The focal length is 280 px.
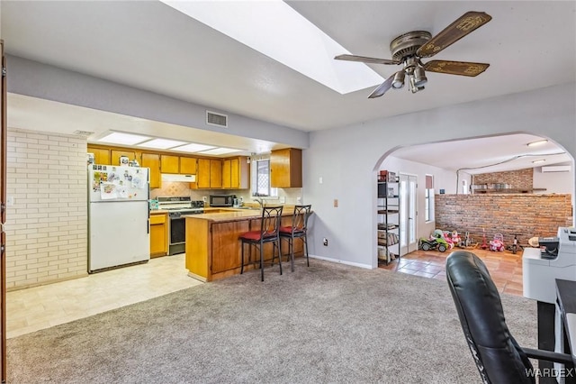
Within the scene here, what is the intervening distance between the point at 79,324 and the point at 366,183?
13.1 ft

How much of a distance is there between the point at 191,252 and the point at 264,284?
50.1 inches

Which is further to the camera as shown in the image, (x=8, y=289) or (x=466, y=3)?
(x=8, y=289)

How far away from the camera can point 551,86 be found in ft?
9.62

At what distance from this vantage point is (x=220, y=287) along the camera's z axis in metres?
3.59

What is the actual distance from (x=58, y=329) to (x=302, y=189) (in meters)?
3.96

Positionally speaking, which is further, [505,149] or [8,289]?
[505,149]

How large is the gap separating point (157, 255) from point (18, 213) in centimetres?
218

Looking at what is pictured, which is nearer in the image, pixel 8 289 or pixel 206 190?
pixel 8 289

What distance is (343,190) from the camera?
15.6 feet

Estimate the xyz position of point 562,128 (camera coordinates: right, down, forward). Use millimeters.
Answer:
(2873, -665, 2883)

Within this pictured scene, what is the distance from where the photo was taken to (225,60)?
2.33 metres

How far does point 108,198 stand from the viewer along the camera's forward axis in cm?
434

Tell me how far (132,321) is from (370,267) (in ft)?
10.9

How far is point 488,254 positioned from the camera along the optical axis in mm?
6230

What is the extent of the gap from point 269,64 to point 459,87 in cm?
211

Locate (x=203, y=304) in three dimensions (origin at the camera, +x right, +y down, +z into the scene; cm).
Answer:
(-93, 124, 305)

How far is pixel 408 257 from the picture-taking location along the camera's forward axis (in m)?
5.77

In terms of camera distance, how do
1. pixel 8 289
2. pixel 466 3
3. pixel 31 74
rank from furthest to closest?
pixel 8 289, pixel 31 74, pixel 466 3

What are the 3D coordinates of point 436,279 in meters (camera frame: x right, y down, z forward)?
(2.12, 1.26, 3.94)

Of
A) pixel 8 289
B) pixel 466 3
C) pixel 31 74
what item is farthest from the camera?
pixel 8 289

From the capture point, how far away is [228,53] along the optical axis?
2213 mm

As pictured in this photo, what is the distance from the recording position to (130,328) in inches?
99.1
